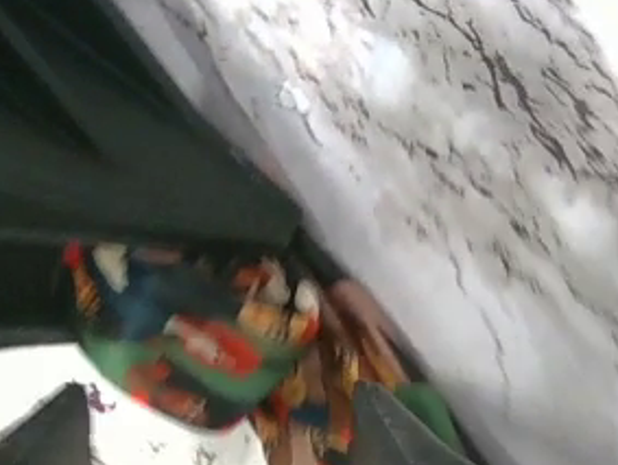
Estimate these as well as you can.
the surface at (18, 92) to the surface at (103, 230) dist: 2.7 cm
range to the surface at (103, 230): 13.8 cm
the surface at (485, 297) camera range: 14.7 cm
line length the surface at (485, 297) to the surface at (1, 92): 8.7 cm
